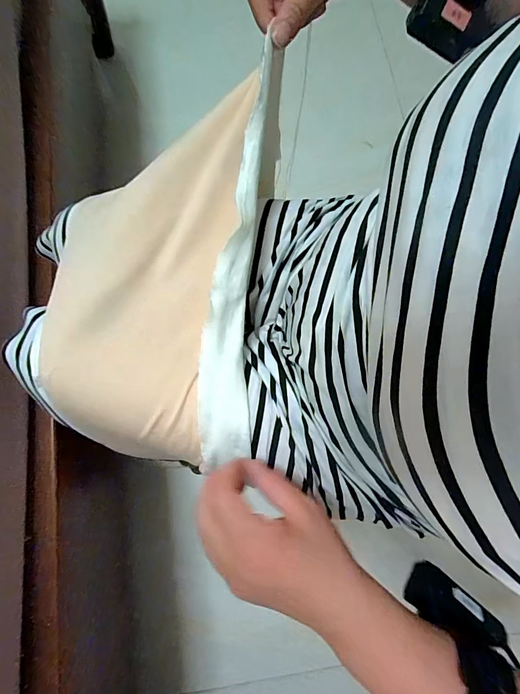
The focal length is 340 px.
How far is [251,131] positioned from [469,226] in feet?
0.71

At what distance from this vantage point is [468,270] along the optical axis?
0.15 meters

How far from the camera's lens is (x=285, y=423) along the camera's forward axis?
11.77 inches

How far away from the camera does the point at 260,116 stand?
0.29m

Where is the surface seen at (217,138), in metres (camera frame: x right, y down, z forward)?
(-0.040, -0.192, 0.315)

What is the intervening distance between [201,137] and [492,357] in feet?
1.00

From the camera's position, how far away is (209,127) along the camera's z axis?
31.4 centimetres

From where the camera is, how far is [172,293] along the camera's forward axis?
1.073 feet

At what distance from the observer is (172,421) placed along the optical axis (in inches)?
11.95

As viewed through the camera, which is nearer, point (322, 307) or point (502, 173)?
point (502, 173)

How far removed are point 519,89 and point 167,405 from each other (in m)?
0.30

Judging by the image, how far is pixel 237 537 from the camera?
218mm

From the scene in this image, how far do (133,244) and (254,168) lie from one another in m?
0.13

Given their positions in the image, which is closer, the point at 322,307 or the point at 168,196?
the point at 322,307

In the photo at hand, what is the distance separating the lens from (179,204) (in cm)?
32.1

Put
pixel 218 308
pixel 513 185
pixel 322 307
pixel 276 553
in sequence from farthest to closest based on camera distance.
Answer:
1. pixel 218 308
2. pixel 322 307
3. pixel 276 553
4. pixel 513 185

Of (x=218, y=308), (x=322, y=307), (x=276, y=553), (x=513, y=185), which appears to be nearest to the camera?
(x=513, y=185)

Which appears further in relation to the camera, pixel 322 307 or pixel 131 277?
pixel 131 277

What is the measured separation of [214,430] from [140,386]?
0.08 m

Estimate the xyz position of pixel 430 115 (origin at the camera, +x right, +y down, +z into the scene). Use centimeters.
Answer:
(9.1, -12.4, 18.3)

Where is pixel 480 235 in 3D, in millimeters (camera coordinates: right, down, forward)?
(97, -49, 150)

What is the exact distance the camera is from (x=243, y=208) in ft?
0.98

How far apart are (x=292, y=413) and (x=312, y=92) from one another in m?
0.36
